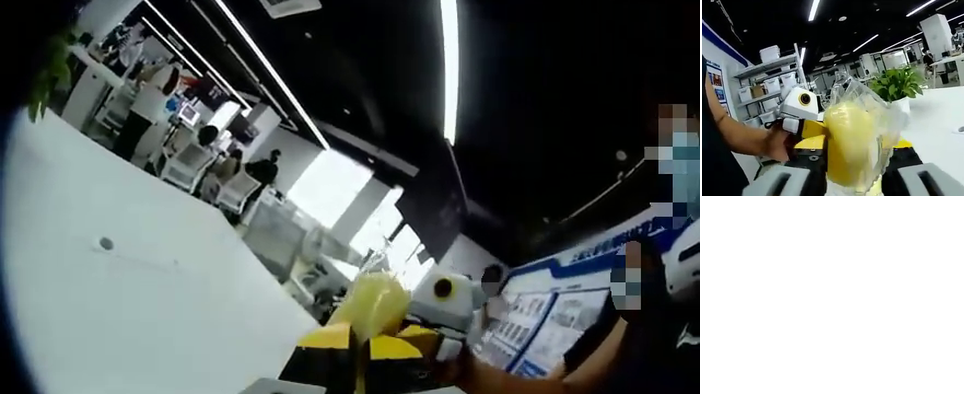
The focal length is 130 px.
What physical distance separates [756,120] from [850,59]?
4539 millimetres

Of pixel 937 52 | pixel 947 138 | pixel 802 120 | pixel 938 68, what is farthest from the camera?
pixel 937 52

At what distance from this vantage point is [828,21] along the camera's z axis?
10.205 feet

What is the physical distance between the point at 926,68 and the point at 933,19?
6.919 feet

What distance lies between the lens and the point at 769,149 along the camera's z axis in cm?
25.7

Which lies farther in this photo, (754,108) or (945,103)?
(754,108)

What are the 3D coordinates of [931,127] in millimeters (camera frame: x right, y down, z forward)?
(454, 159, 480)

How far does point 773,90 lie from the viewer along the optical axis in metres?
2.17

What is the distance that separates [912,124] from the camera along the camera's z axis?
23.63 inches

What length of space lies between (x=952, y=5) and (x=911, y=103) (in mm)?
5127

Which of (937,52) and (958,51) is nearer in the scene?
(958,51)

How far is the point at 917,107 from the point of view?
765 millimetres

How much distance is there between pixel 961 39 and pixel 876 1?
2.62m

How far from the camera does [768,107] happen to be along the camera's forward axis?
3907mm

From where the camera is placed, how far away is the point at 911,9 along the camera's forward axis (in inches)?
109.42

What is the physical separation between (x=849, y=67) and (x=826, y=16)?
2946mm

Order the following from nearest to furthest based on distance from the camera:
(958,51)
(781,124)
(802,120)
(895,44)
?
(802,120), (781,124), (958,51), (895,44)

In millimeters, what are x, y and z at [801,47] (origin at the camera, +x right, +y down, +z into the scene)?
(-1164, -1745, 4281)

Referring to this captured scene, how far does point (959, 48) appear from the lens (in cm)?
200.1

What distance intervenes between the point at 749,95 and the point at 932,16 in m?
6.13

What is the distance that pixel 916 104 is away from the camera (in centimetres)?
80.9

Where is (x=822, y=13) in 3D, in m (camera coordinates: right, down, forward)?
(-0.308, -2.000, 2.646)

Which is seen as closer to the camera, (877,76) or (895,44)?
(877,76)
